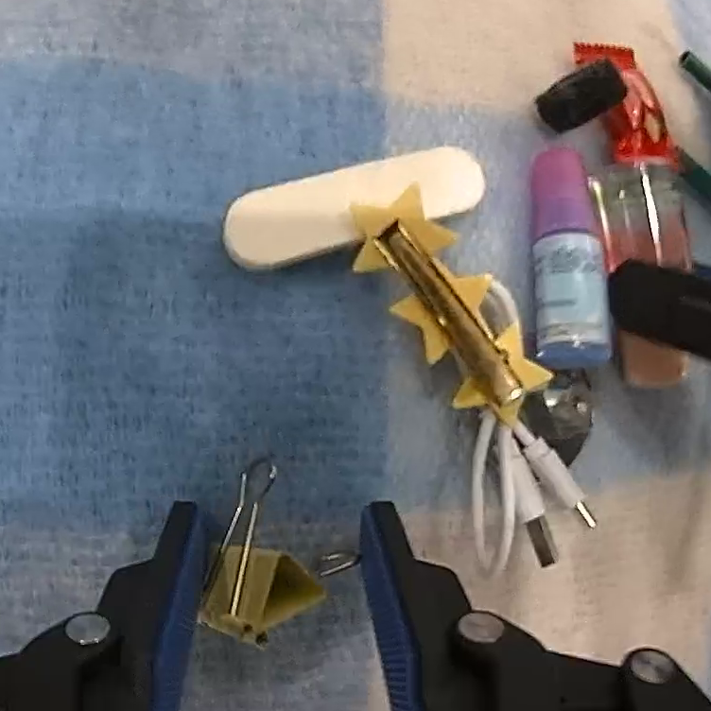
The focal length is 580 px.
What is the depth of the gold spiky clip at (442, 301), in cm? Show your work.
Real size ≈ 5.3 cm
Edge pixels: (372, 206), (520, 406)
Apparent size = √((520 − 372)² + (406 − 206)²) = 249 px
Distance = focal length × real size ÷ apparent size = 580 × 5.3 ÷ 249 = 12.3 cm
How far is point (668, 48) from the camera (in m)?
0.15
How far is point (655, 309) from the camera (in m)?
0.11
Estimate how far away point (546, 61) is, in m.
0.14
